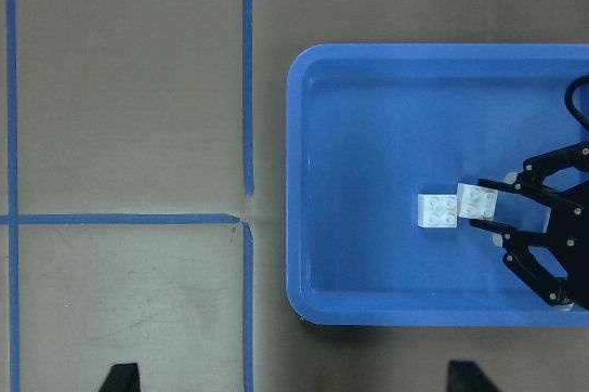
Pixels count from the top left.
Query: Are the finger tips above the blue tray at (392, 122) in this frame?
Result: no
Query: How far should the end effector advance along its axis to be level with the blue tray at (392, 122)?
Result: around 353 millimeters
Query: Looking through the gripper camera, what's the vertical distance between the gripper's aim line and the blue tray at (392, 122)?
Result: up: 82 millimeters
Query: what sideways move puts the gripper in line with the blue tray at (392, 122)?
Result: right: 120 millimeters
